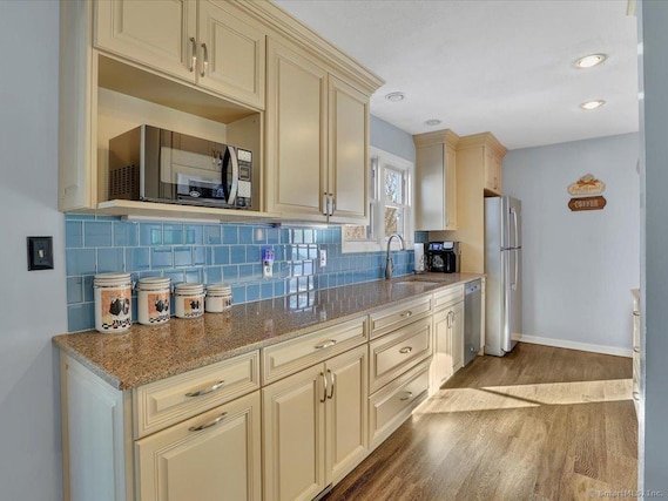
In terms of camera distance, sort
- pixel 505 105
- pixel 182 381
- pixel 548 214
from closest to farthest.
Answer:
pixel 182 381 < pixel 505 105 < pixel 548 214

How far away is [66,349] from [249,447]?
719 mm

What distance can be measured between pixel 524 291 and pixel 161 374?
4489mm

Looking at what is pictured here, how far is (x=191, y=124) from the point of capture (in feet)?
5.72

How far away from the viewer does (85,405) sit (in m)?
1.15

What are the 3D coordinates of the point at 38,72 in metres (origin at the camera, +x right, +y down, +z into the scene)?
(-1.06, -0.64, 1.27)

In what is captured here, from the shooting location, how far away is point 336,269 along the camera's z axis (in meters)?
2.80

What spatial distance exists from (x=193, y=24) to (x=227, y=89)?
0.86 feet

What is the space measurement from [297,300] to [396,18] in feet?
5.14

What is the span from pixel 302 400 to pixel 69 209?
1.16 metres

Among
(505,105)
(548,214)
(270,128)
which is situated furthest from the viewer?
(548,214)

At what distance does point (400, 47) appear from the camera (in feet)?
6.89

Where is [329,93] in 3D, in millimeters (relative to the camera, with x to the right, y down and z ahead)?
(-31, -930, 2173)

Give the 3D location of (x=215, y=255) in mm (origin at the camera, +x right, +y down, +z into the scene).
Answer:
(-616, 24, 1879)

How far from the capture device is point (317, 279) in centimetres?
260

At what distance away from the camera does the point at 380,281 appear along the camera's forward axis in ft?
10.8

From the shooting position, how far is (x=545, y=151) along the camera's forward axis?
14.3ft

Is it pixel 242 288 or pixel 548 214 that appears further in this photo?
pixel 548 214

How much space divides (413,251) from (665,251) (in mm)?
3311

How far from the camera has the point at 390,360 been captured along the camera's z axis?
2216 millimetres

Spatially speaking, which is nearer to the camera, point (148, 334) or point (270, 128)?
point (148, 334)

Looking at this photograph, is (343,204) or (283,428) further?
(343,204)

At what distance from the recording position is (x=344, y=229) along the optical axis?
290 centimetres
